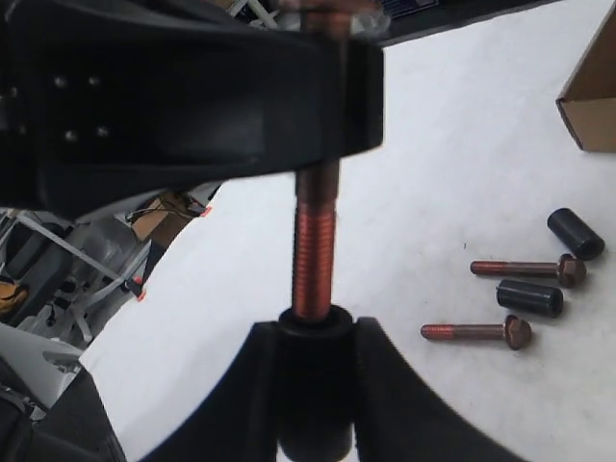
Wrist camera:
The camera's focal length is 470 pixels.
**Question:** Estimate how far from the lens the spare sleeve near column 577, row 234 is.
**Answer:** 30.2 cm

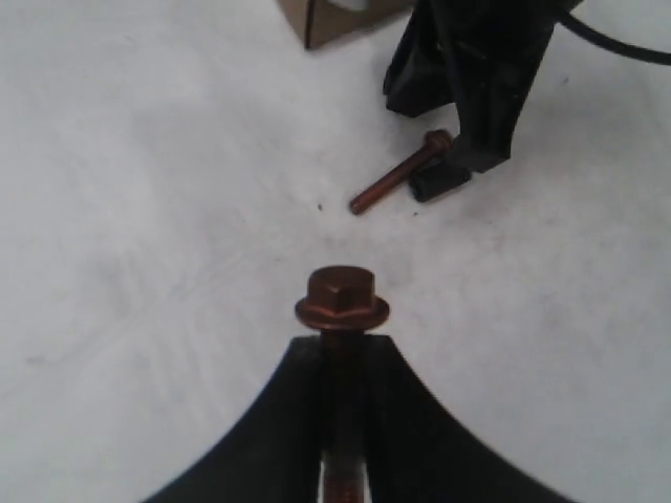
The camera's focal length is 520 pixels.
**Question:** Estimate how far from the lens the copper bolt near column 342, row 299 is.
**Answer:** 10.0 cm

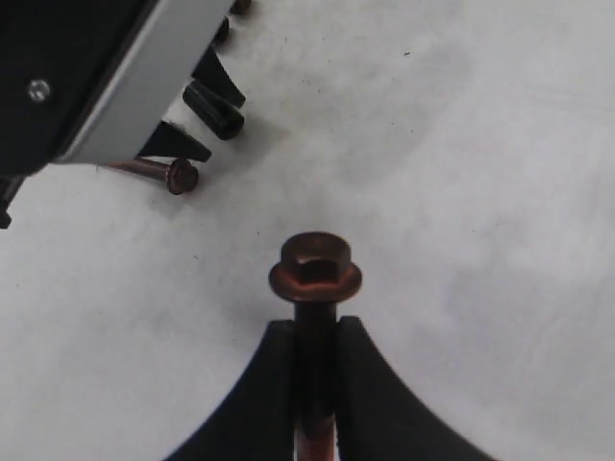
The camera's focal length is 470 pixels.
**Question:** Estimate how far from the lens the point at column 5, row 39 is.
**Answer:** 10.0 cm

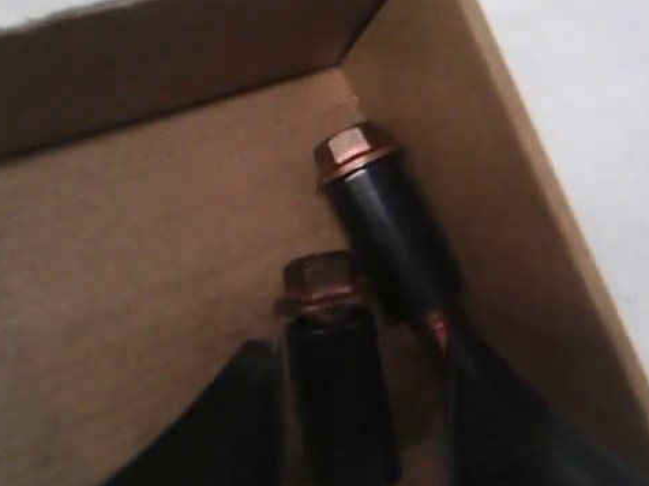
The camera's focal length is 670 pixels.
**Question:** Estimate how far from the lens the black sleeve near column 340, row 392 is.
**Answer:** 12.4 cm

